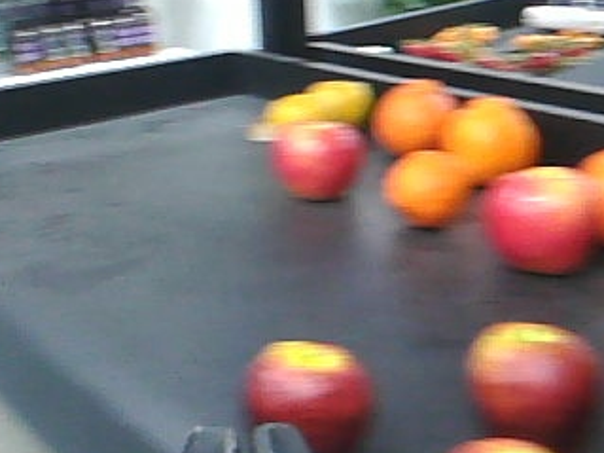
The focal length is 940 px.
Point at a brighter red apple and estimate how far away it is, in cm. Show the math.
Location: (542, 207)
Edge pixels: (481, 220), (597, 220)
Apparent size = 597 - 481 = 116 px
True size ≈ 9.6 cm
Distance = focal length × true size / apparent size = 940 × 9.6 / 116 = 77.8 cm
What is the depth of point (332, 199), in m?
1.051
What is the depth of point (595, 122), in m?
1.038
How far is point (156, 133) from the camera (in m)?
1.352
